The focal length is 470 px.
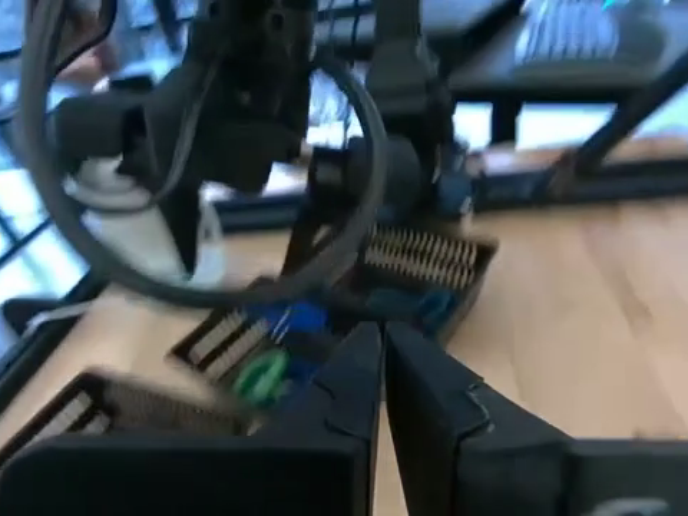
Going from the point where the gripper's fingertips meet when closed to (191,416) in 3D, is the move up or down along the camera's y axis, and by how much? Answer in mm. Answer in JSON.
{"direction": "down", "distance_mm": 86}

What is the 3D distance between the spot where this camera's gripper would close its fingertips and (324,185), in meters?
0.167

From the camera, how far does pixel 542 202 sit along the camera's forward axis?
512mm

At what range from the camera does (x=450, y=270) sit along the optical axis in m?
0.423

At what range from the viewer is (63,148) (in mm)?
233

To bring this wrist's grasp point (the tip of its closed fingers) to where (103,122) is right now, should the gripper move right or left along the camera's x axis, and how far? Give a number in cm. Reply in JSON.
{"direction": "left", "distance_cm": 12.8}

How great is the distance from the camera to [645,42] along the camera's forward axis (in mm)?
637

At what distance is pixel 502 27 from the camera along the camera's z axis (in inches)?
34.52

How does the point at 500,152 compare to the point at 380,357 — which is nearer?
the point at 380,357

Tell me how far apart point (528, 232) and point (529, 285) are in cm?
8.7

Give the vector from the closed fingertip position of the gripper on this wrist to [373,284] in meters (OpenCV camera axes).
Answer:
(0.020, 0.006, 0.344)

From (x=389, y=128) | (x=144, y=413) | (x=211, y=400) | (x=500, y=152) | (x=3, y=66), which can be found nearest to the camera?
(x=144, y=413)

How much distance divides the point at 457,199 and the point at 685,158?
25.9 centimetres

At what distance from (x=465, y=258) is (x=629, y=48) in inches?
17.96

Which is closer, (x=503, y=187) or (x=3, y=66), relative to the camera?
(x=503, y=187)

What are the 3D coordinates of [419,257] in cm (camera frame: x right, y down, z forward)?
(7.0, 0.0, 43.9)

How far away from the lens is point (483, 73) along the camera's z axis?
710 mm

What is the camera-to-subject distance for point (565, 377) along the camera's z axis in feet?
1.093

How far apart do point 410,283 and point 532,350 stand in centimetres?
12.8

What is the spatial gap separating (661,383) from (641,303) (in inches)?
3.29

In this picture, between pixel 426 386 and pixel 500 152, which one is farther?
pixel 500 152

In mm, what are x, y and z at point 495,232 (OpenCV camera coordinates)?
(159, -26, 492)

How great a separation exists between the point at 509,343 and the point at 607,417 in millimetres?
85

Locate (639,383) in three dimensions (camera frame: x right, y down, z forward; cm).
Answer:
(20.3, 8.6, 31.9)

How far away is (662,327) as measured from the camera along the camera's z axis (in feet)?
1.166

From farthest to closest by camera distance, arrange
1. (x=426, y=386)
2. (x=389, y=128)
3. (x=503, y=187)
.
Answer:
(x=503, y=187) → (x=389, y=128) → (x=426, y=386)

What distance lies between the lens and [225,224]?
0.583 meters
